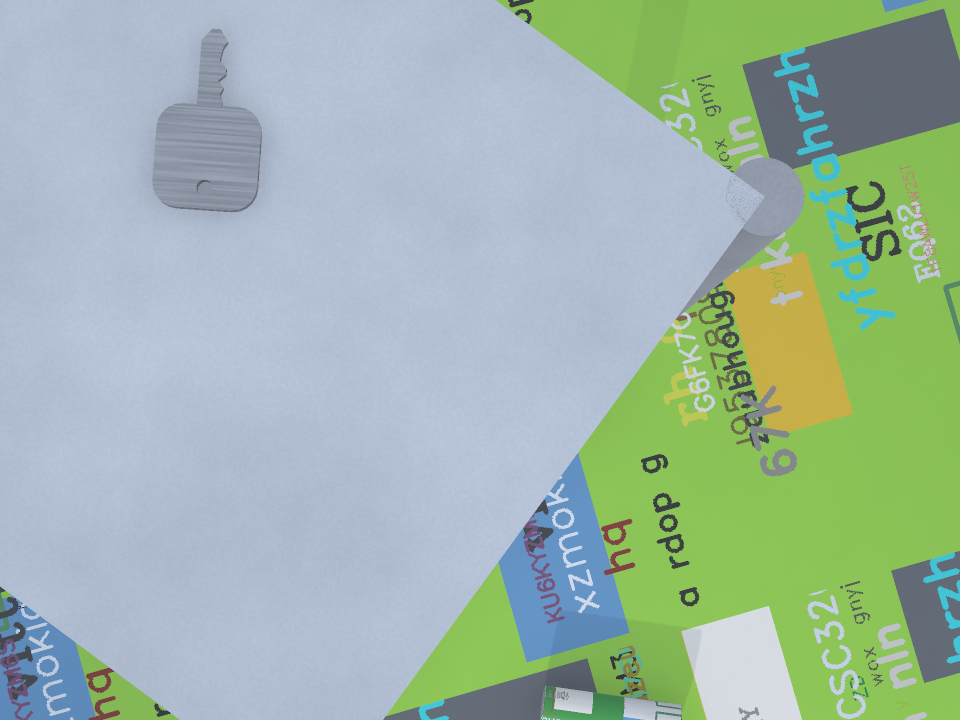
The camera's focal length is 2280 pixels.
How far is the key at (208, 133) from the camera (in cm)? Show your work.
Real size ≈ 4.6 cm
Edges: (203, 209), (216, 29)
Size in the image = √((216 - 203)² + (209 - 29)²) = 180 px
Distance = focal length · real size / size in the image = 2280 · 4.6 / 180 = 58.3 cm
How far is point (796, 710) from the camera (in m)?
1.173
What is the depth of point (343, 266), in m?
0.573
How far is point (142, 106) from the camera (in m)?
0.575
